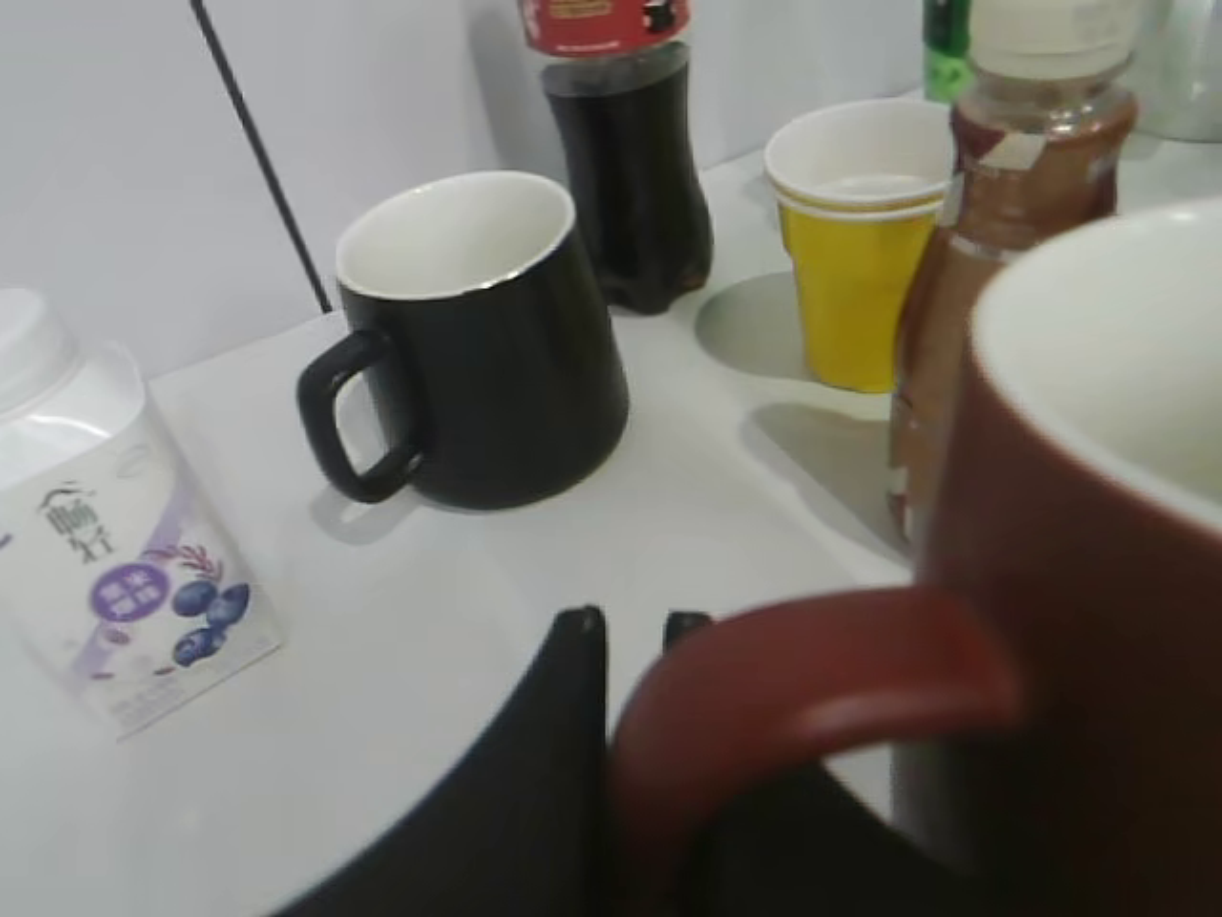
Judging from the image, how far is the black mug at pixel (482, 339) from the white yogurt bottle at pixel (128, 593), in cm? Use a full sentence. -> Measured in 3D, the distance from the black mug at pixel (482, 339) to the white yogurt bottle at pixel (128, 593) is 11.8cm.
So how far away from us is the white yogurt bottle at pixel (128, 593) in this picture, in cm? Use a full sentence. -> The white yogurt bottle at pixel (128, 593) has a depth from the camera of 25.4cm.
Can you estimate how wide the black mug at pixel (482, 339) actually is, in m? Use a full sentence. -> The real-world width of the black mug at pixel (482, 339) is close to 0.103m.
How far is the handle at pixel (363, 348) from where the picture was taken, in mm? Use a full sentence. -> Measured from the camera, the handle at pixel (363, 348) is 283mm away.
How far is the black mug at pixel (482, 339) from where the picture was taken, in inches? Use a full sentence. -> Looking through the camera, the black mug at pixel (482, 339) is about 11.2in away.
